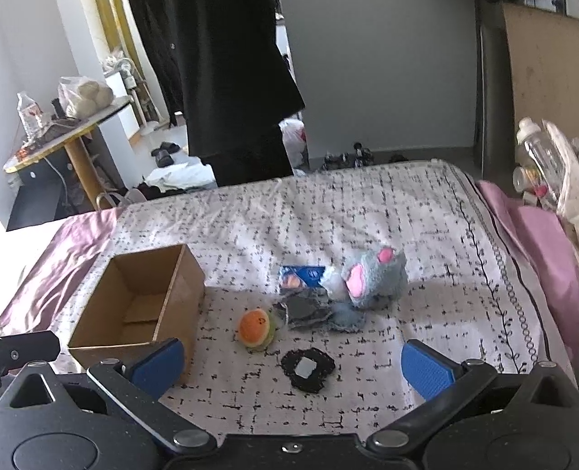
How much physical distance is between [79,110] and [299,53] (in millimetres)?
1011

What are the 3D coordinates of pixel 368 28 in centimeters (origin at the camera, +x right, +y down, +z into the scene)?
(36.2, -96.7, 133.9)

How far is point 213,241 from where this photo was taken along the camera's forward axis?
2.217 ft

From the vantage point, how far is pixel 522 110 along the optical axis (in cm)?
61.6

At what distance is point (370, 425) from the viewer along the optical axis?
1.072 ft

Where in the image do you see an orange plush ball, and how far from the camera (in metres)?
(255, 326), 0.439 metres

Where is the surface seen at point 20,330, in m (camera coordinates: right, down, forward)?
(-0.613, 0.202, 0.568)

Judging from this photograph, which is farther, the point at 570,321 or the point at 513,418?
the point at 570,321

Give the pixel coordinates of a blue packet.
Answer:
(301, 276)

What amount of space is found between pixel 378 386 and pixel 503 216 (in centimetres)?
41.9

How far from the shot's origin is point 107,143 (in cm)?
174.2

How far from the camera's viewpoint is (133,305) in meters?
0.544

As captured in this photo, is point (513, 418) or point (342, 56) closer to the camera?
point (513, 418)

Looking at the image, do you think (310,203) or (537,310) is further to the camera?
(310,203)

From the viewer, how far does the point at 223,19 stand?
2.651 ft

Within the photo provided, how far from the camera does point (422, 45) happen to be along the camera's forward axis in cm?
134.8

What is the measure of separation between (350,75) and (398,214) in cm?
115.7

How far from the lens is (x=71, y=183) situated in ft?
4.565

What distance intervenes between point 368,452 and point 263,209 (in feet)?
2.247

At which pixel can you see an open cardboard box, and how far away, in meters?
(136,305), 0.544 meters
